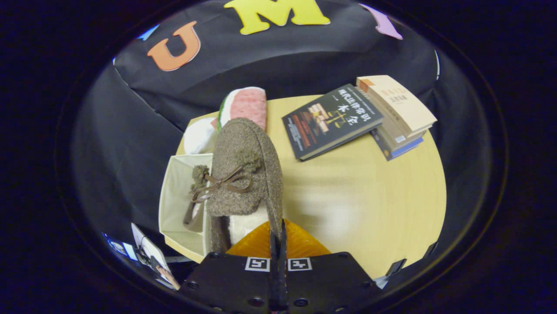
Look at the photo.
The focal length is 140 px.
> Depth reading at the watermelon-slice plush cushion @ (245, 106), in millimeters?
The picture puts the watermelon-slice plush cushion @ (245, 106) at a depth of 396 millimetres.
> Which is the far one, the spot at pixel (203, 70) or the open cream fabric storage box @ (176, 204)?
When the spot at pixel (203, 70) and the open cream fabric storage box @ (176, 204) are compared by camera distance, the farther is the spot at pixel (203, 70).
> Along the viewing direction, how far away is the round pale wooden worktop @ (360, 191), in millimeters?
The camera depth at the round pale wooden worktop @ (360, 191) is 327 millimetres.
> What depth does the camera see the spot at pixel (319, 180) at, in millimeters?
The distance from the camera to the spot at pixel (319, 180) is 369 millimetres.
